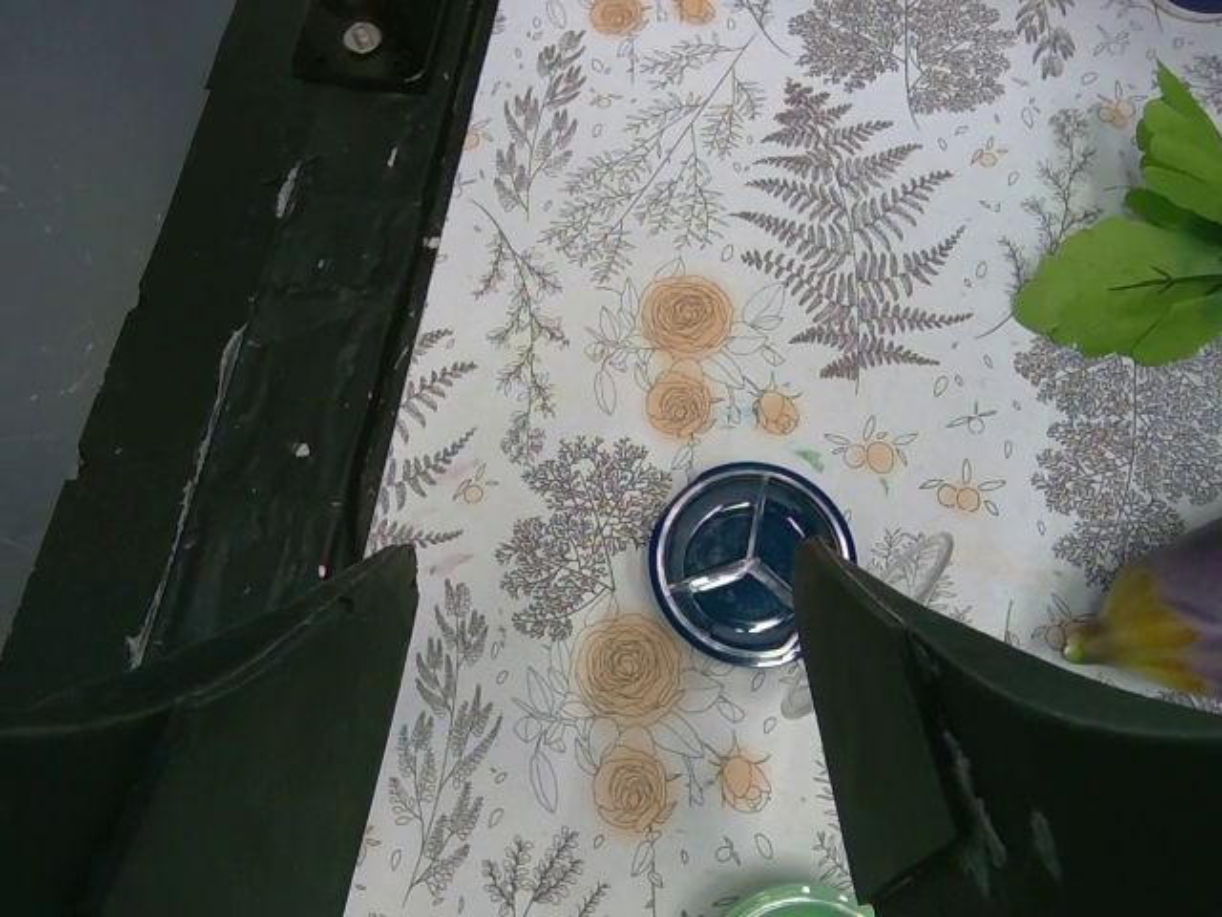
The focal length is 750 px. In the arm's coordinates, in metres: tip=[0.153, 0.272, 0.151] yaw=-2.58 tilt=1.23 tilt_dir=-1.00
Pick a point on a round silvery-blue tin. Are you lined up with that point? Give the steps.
Round silvery-blue tin: pixel (751, 564)
Going straight down, the gripper lands at: (618, 646)
Gap right in the image ≈ 0.049 m
Gap up in the image ≈ 0.028 m
Image right, in the arm's axes = (cos(yaw), sin(yaw)) = (cos(-2.58), sin(-2.58)) = (-0.846, -0.533)
Image up, in the arm's axes = (-sin(yaw), cos(yaw)) = (0.533, -0.846)
Move = gap right × image right + gap up × image up = 0.049 × (-0.846, -0.533) + 0.028 × (0.533, -0.846) = (-0.027, -0.050) m
New position = tip + move = (0.153, 0.272) + (-0.027, -0.050) = (0.126, 0.222) m
Distance to move = √((-0.027)² + (-0.050)²) = 0.057 m
Lined up (within 0.02 m)? 0.057 ≥ 0.02, so no
